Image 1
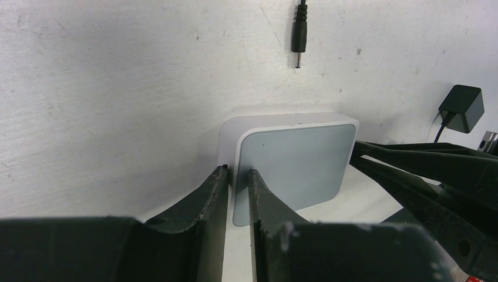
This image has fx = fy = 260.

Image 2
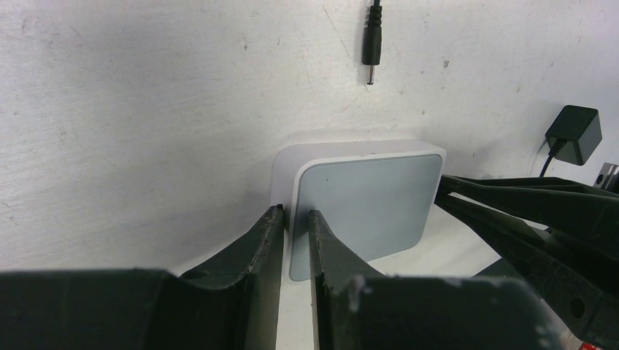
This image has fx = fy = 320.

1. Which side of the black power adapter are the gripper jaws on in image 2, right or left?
Left.
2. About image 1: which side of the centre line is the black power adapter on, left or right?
Right.
